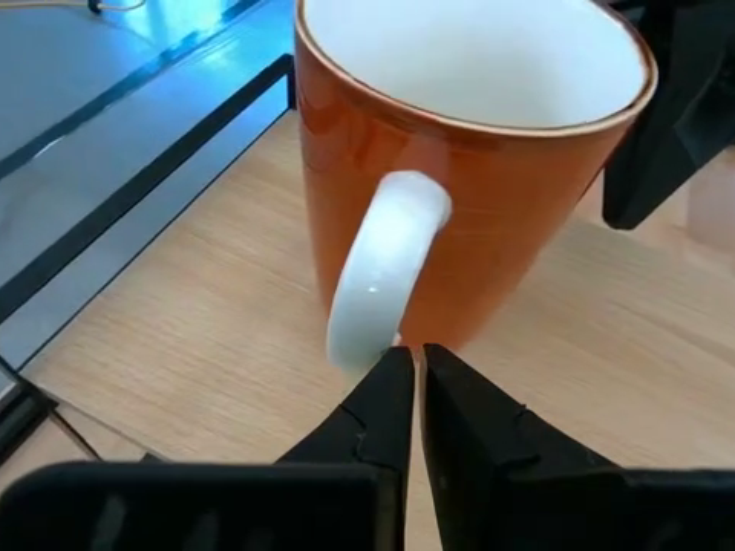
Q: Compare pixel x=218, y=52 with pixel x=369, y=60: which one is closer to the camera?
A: The nearer one is pixel x=369, y=60.
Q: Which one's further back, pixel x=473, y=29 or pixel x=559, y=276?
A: Looks like pixel x=559, y=276.
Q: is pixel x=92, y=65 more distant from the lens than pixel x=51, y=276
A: yes
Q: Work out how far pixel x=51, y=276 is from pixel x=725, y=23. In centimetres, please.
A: It comes to 25.1 cm.
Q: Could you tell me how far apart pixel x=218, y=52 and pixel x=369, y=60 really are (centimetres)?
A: 245.1 cm or so.
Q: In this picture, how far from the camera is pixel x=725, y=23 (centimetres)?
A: That's 17.3 cm.
